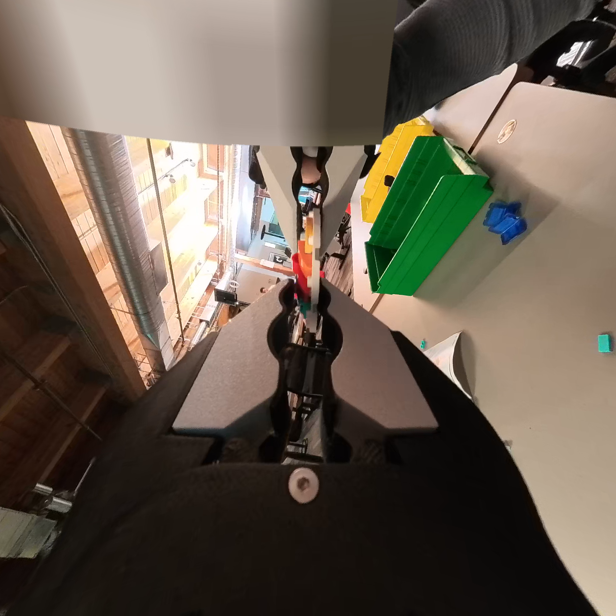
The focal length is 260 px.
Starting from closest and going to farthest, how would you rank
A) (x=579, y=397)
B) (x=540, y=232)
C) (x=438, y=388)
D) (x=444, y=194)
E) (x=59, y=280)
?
1. (x=438, y=388)
2. (x=579, y=397)
3. (x=540, y=232)
4. (x=444, y=194)
5. (x=59, y=280)

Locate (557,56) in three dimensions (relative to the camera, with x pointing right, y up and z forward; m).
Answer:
(0.688, 0.695, 0.721)

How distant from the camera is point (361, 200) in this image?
37.86 inches

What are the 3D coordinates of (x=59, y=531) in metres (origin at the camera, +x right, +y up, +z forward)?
(-2.963, -2.660, 3.094)

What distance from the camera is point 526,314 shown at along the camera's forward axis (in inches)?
13.00

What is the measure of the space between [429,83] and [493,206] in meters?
0.246

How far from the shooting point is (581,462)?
0.795ft

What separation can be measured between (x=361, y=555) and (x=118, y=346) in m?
4.205

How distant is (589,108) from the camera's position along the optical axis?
1.034 feet

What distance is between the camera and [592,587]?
216 mm

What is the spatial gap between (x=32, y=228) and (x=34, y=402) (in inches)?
85.31

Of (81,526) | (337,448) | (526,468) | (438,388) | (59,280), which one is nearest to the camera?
(81,526)

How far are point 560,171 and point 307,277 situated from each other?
42.0 cm

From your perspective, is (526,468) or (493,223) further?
(493,223)

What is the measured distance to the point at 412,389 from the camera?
0.074m

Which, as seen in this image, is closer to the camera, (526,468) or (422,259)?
(526,468)

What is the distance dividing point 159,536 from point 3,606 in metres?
5.284

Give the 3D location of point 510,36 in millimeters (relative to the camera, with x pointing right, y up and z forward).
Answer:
(177, 237, 228)

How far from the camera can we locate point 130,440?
6.1 centimetres

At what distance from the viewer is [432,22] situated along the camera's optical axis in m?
0.224

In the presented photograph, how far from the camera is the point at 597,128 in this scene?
0.299m

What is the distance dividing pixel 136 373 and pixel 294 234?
188.66 inches

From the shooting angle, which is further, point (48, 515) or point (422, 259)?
point (48, 515)
